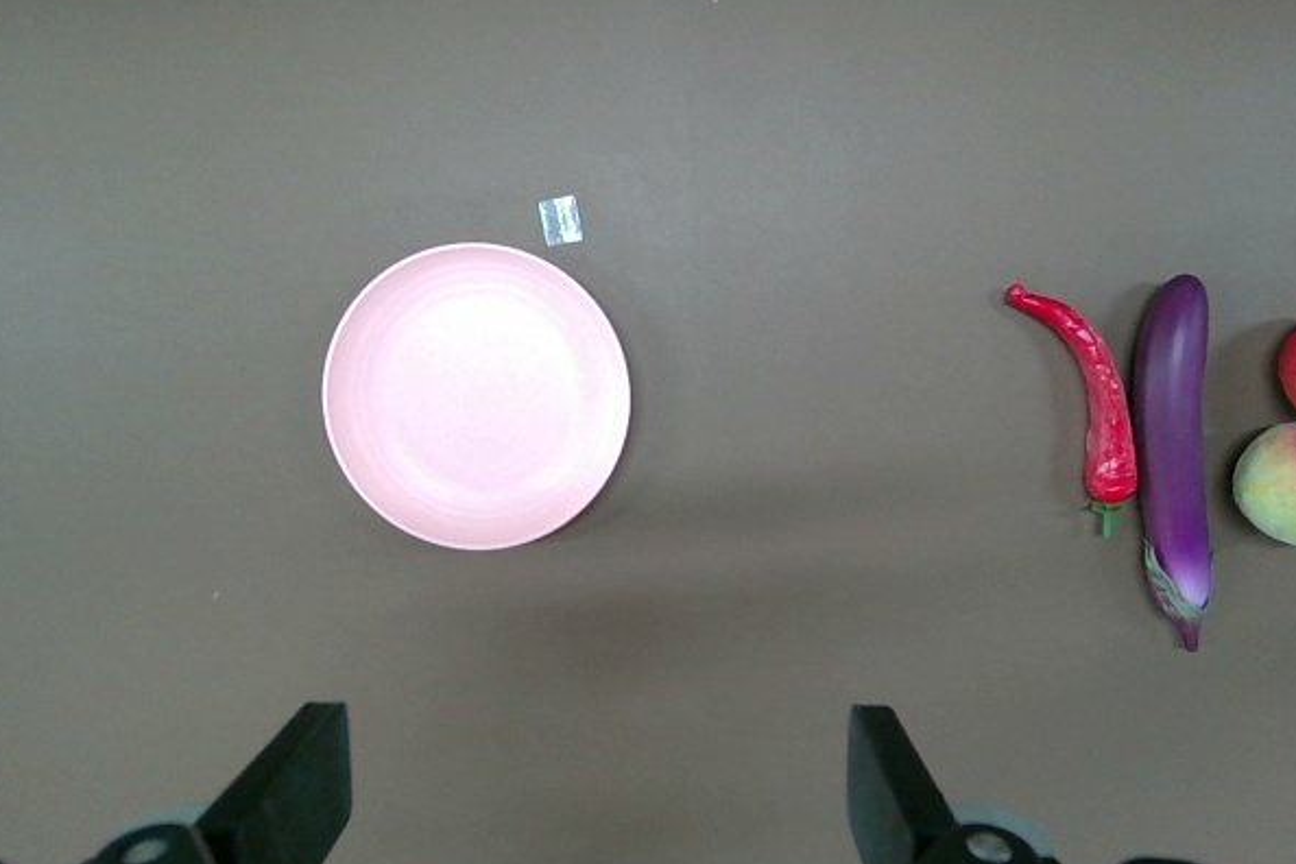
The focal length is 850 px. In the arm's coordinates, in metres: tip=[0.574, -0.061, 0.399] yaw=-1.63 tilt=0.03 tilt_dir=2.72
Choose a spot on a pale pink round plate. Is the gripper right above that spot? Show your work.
Pale pink round plate: pixel (478, 396)
Where the gripper would land: (647, 426)
Offset right in the image ≈ -0.110 m
Offset up in the image ≈ 0.024 m
Image right, in the arm's axes = (cos(yaw), sin(yaw)) = (cos(-1.63), sin(-1.63)) = (-0.059, -0.998)
Image up, in the arm's axes = (-sin(yaw), cos(yaw)) = (0.998, -0.059)
Move = offset right × image right + offset up × image up = -0.110 × (-0.059, -0.998) + 0.024 × (0.998, -0.059) = (0.030, 0.108) m
Goal = tip + move = (0.574, -0.061) + (0.030, 0.108) = (0.604, 0.047) m
Length of the move = √(0.030² + 0.108²) = 0.112 m
Lined up (within 0.02 m)? 0.112 ≥ 0.02, so no
